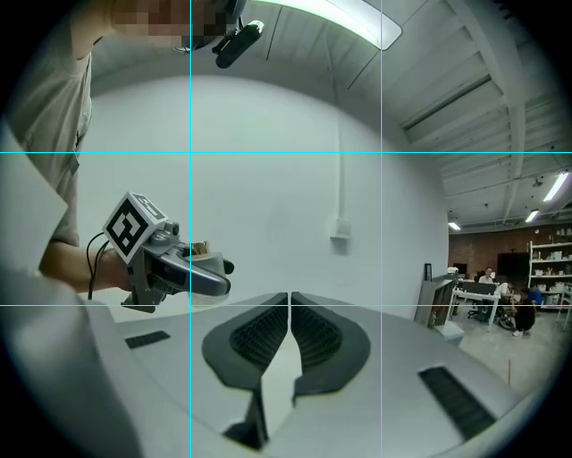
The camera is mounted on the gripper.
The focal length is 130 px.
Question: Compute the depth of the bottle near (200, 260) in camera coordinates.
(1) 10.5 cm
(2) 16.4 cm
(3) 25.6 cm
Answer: 2

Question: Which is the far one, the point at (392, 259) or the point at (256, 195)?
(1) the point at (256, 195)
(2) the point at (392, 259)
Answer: 2

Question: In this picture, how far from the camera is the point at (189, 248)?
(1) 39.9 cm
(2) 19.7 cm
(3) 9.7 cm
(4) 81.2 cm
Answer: 2

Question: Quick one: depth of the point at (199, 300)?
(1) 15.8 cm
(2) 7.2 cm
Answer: 1

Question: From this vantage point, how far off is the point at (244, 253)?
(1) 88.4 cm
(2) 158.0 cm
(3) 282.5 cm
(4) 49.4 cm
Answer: 4

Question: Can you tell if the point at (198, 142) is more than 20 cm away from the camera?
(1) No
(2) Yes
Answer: 2

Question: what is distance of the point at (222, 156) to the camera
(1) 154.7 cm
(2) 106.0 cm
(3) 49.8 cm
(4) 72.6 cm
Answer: 3

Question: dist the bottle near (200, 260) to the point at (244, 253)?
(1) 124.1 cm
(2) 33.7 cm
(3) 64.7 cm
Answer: 2

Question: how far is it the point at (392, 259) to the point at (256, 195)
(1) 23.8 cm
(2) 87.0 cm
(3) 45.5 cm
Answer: 2

